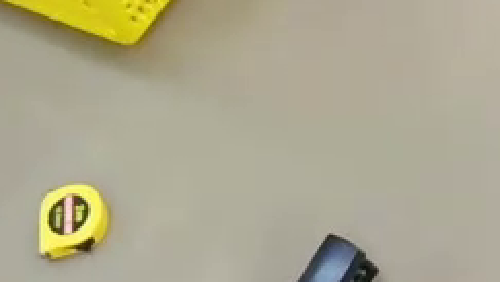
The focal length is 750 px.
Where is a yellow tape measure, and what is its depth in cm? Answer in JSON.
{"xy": [70, 225], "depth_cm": 62.5}
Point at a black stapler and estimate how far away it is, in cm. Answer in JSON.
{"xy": [336, 276], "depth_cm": 48.8}
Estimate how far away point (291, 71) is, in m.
0.655
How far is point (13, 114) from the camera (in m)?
0.750
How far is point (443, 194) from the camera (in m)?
0.543
